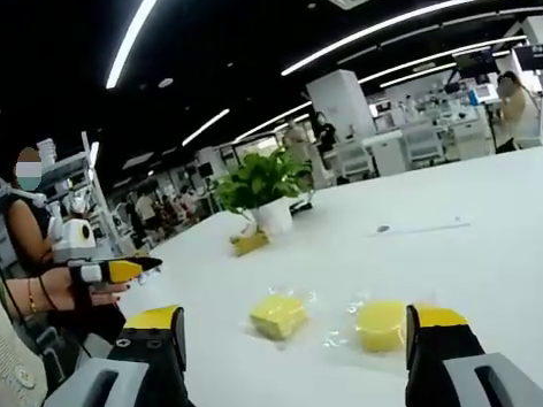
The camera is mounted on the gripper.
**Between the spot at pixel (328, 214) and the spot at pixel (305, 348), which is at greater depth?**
the spot at pixel (328, 214)

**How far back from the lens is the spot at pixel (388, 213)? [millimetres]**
approx. 702 millimetres

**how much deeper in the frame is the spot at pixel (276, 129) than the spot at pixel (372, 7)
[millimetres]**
approx. 2970 millimetres

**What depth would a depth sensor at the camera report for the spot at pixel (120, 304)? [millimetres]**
approx. 818 millimetres

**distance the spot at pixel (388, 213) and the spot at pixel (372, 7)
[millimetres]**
approx. 3660 millimetres

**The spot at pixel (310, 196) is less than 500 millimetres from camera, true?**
no

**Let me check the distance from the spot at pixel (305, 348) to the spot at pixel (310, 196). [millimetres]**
approx. 922 millimetres

